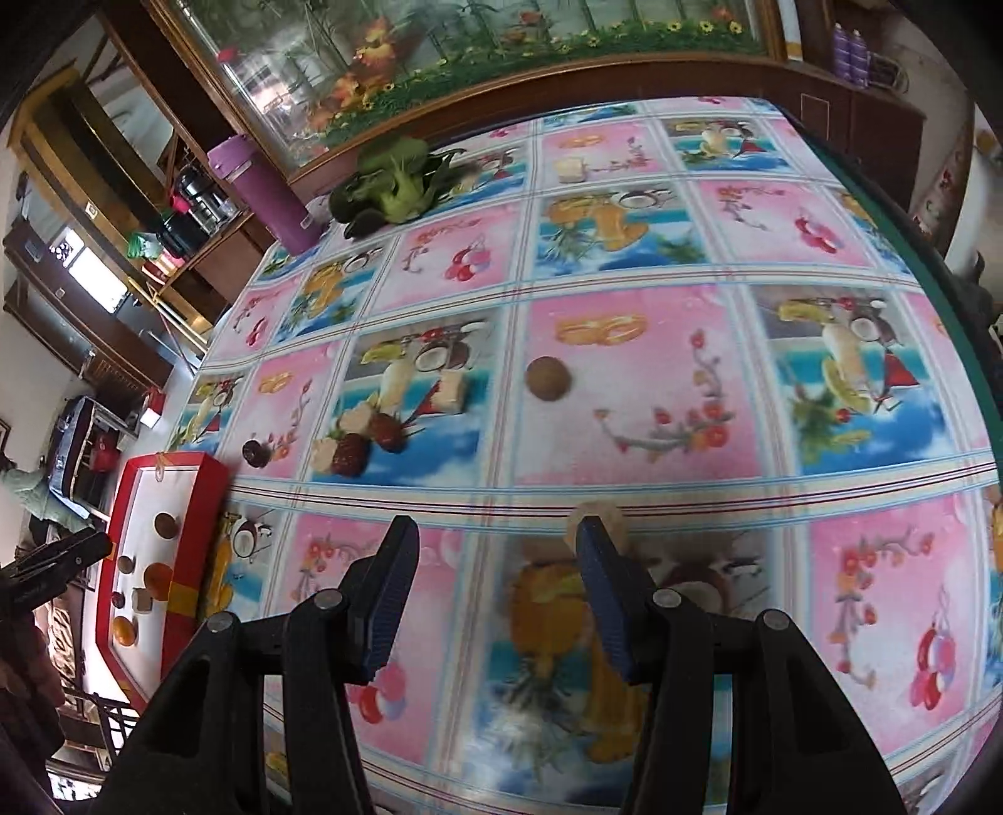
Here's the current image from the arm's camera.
[request] Is the round brown fruit at (548, 377) a place that the purple flask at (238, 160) reaches by moving closer to the camera or farther from the camera?
[reply] Closer
[request] Seen in the photo, is the round brown fruit at (548, 377) positioned left or right of the purple flask?
[reply] Right
[request] Regarding the picture, is the purple flask down or up from the round brown fruit at (548, 377)?
[reply] Up
[request] Does the round brown fruit at (548, 377) measure narrower than 0.99 cm? (yes/no)
[reply] No
